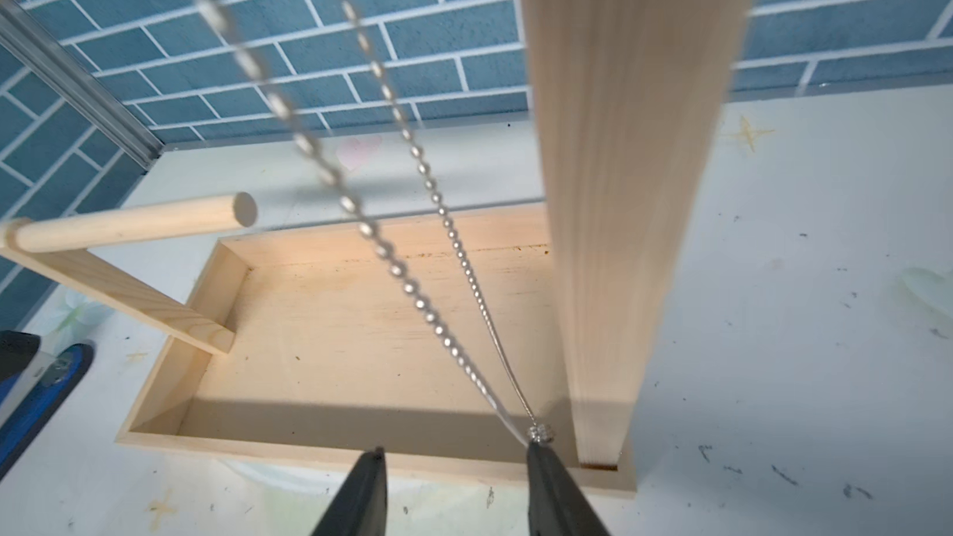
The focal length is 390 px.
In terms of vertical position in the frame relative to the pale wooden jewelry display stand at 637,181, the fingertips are further down.
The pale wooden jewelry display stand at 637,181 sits 0.079 meters from the gripper's fingertips.
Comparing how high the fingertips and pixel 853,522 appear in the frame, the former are higher.
